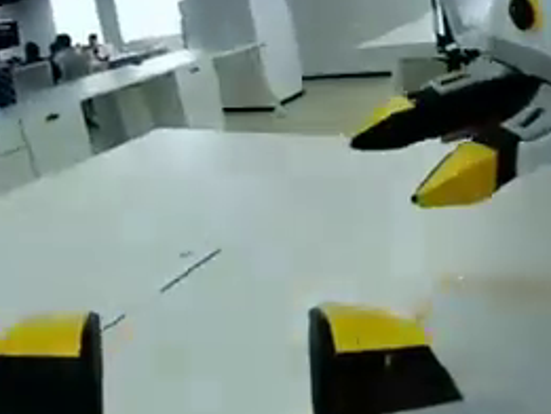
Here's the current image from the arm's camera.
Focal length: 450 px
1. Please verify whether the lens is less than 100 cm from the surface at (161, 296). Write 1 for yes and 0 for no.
1
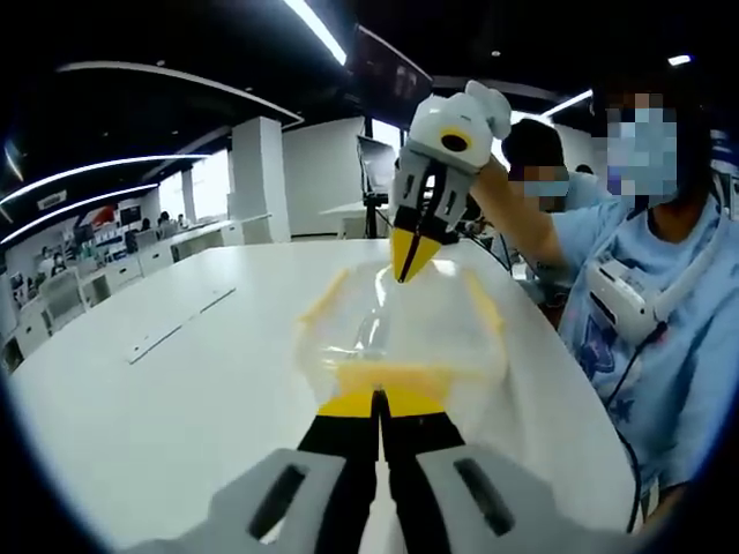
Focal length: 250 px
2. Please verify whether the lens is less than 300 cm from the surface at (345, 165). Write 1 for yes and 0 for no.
0
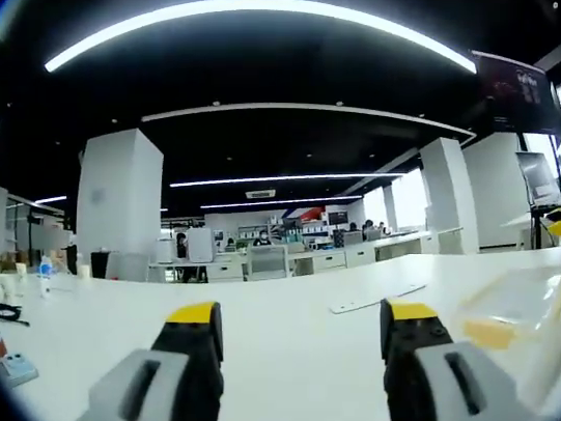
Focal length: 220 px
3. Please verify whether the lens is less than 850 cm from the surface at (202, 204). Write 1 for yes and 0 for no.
1
